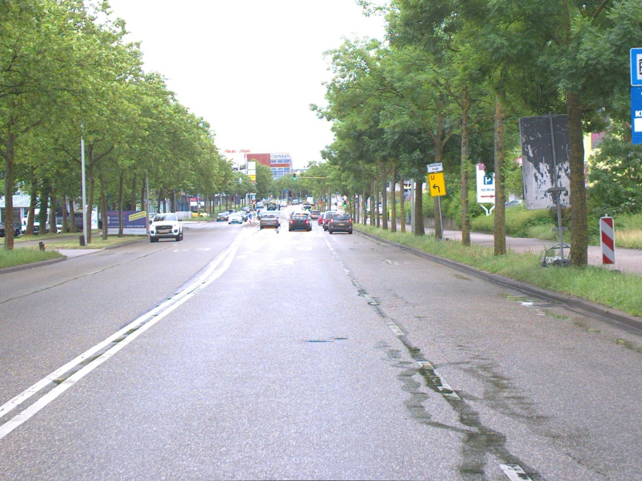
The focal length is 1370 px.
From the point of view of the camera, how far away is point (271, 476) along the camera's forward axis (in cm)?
796

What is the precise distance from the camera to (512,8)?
24561 mm

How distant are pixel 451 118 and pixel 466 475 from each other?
156ft

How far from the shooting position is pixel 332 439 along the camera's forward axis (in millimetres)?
9339

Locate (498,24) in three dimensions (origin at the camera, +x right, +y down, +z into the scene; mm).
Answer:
(3472, -4204, 26932)

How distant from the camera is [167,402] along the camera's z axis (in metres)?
11.0

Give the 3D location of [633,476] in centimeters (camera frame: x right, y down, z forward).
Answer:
(182, 137, 804)

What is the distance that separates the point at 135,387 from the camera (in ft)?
39.0

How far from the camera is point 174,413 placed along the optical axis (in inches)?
412

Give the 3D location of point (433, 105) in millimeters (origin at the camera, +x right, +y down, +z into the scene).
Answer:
(4590, -5468, 55983)

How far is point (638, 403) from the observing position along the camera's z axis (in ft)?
36.7

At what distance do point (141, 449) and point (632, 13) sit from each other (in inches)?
664

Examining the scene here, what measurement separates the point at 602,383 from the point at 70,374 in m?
4.88

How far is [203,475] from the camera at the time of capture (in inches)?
316

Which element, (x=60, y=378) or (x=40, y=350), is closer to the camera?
(x=60, y=378)

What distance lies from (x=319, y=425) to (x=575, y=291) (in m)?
15.4

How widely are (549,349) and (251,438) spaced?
7.16m

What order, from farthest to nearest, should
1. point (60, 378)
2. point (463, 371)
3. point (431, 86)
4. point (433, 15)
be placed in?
point (431, 86), point (433, 15), point (463, 371), point (60, 378)

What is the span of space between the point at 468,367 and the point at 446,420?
350 cm

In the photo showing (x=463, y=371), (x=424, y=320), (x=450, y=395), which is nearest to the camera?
(x=450, y=395)

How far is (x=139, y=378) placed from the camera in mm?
12568

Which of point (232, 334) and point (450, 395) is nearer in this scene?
point (450, 395)

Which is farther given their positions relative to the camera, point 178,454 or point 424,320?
point 424,320
